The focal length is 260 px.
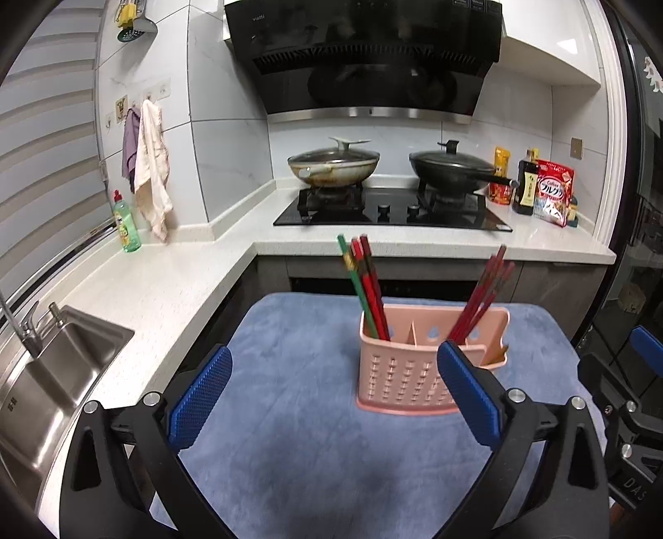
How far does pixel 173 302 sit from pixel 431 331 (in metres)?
0.47

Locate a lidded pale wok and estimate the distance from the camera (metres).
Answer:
(334,166), 0.720 metres

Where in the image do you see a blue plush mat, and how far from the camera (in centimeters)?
(311, 456), 25.6 centimeters

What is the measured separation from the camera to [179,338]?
36.6cm

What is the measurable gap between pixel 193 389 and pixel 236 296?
21.51 inches

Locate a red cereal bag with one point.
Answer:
[553, 193]

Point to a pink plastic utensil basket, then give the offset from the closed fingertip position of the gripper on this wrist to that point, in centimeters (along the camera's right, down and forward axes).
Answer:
[408, 373], offset (8.5, 8.2, 12.8)

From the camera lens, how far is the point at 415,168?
788 mm

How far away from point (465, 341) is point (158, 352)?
0.46 metres

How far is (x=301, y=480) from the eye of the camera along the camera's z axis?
0.23 m

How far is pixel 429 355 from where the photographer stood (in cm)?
23.4

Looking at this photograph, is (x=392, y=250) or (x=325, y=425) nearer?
(x=325, y=425)

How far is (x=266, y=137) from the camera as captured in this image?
1031mm

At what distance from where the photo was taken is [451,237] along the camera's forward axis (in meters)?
0.64

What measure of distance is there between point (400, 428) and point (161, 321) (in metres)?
0.44

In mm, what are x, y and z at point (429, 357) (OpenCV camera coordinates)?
(99, 90, 235)

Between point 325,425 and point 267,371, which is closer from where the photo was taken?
point 325,425

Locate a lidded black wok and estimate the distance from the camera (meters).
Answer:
(454, 168), 0.670 meters

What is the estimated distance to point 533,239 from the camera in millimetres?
615

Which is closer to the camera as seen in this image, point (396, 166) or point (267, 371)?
point (267, 371)

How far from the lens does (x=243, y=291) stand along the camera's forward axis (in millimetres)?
633

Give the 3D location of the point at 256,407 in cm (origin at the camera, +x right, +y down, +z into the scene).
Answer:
(-11.0, 20.0, 31.9)
